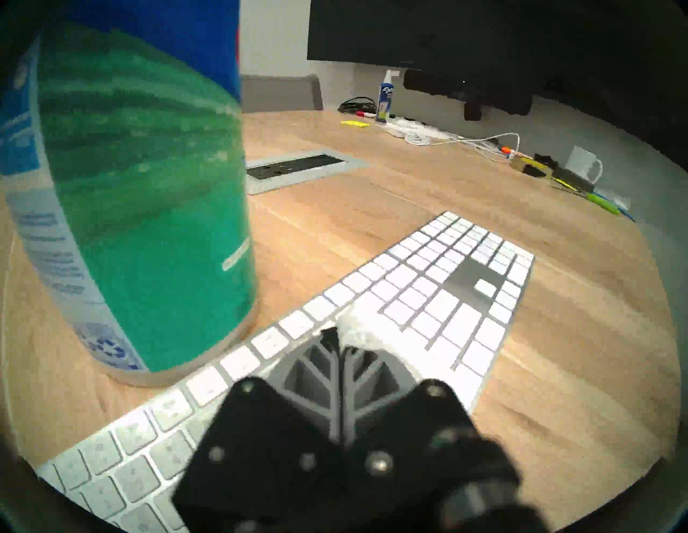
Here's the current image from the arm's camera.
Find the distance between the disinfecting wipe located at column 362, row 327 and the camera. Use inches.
about 4.8 inches

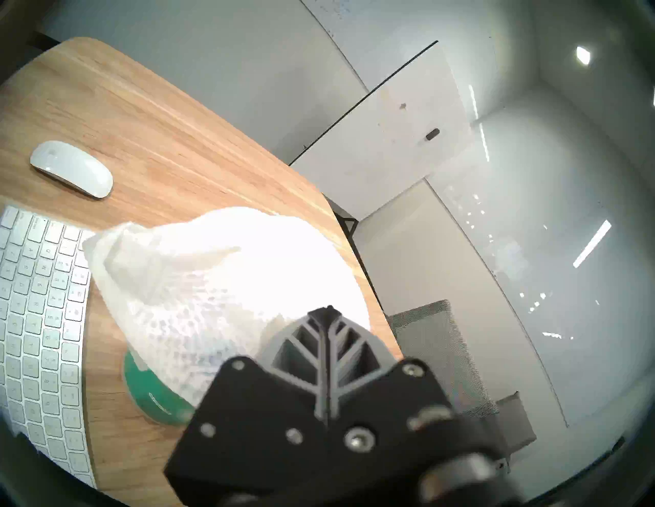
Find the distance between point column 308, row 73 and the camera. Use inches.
about 68.4 inches

